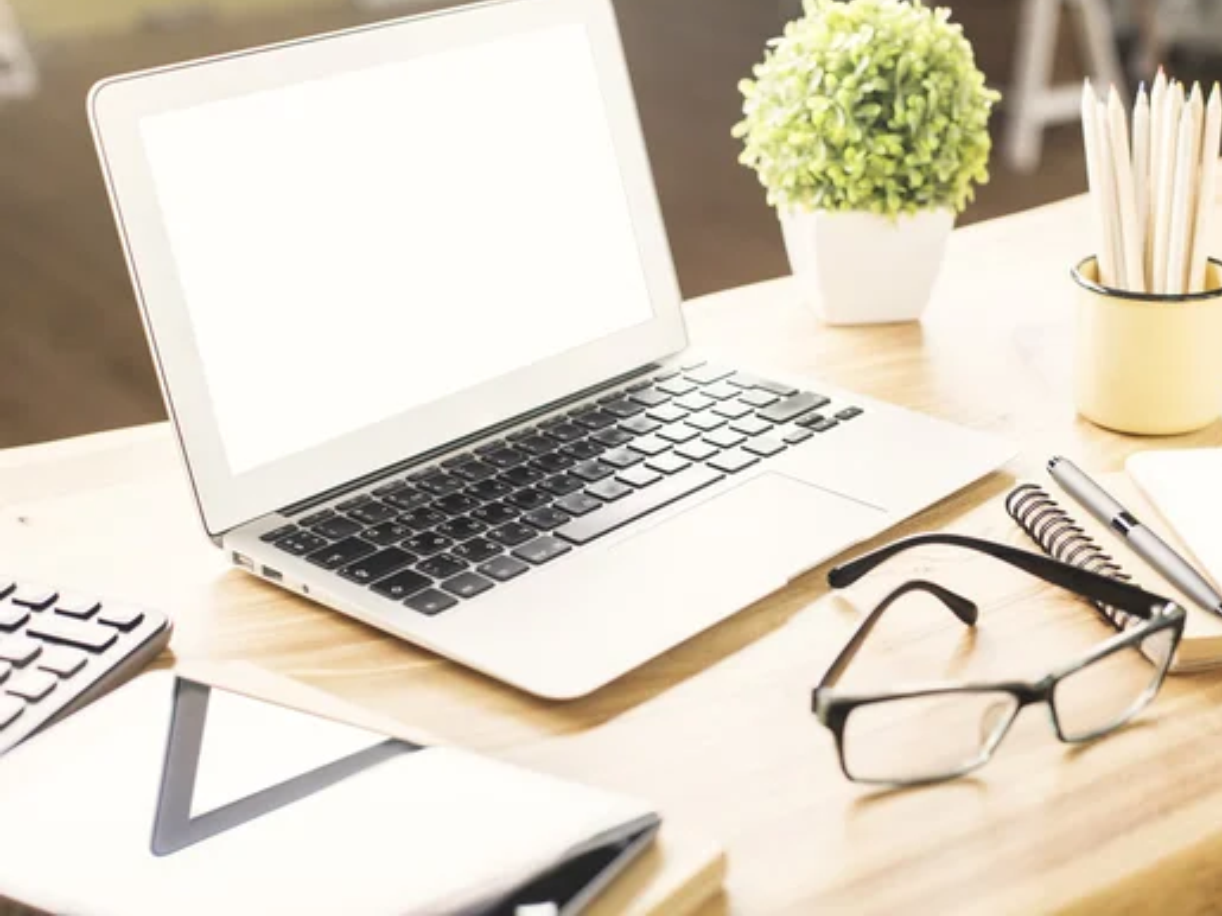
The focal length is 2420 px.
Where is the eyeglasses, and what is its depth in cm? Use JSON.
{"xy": [988, 710], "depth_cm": 89.1}
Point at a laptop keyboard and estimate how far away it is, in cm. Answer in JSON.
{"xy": [556, 482], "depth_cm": 104.0}
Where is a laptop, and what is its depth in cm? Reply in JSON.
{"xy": [475, 347], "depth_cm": 108.9}
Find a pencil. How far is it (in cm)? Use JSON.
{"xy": [1206, 186], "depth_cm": 107.5}
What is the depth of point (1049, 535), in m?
1.001
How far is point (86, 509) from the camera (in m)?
1.050
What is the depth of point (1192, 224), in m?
1.089
